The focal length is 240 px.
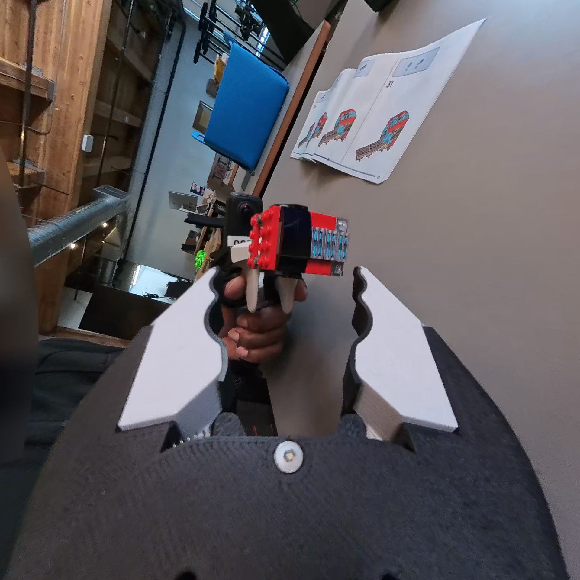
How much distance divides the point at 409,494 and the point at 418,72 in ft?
1.076

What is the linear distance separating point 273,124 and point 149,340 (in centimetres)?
133.9

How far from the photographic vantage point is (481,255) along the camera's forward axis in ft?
0.450

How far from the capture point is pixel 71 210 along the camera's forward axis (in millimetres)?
3947

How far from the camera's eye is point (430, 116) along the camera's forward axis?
20.5 cm

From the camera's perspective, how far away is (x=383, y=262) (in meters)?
0.201

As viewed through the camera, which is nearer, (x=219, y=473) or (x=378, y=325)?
(x=219, y=473)

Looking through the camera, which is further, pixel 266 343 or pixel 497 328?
pixel 266 343

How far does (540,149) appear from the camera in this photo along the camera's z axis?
127 millimetres

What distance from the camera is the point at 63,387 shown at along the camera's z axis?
0.914 ft

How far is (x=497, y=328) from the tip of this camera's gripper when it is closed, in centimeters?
11.4

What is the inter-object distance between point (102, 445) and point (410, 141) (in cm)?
27.8

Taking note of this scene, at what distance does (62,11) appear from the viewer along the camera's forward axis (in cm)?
303.2

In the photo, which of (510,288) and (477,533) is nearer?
(477,533)

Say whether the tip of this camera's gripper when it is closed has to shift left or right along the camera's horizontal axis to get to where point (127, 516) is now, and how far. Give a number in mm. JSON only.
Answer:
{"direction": "left", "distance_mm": 27}

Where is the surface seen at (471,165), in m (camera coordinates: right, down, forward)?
(0.119, -0.081, 0.159)

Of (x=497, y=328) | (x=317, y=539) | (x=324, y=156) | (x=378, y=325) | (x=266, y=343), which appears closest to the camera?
(x=317, y=539)

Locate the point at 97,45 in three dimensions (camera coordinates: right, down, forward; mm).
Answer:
(-2607, -3315, 3299)

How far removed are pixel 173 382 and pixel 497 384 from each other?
139 mm

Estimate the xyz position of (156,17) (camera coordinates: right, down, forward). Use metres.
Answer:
(-2.702, -5.499, 4.919)

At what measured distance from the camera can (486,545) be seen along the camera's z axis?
40 mm

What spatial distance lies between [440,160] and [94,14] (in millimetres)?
5237

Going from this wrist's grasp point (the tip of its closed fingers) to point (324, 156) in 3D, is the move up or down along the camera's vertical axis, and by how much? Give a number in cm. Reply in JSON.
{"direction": "up", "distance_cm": 16.9}

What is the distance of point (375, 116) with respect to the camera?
0.275 m

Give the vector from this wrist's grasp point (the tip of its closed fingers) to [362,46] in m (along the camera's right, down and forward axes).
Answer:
(0.114, -0.364, 0.226)

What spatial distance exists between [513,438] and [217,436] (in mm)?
71

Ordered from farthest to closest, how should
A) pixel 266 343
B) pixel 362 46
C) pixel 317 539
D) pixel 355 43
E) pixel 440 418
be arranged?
pixel 355 43 → pixel 362 46 → pixel 266 343 → pixel 440 418 → pixel 317 539
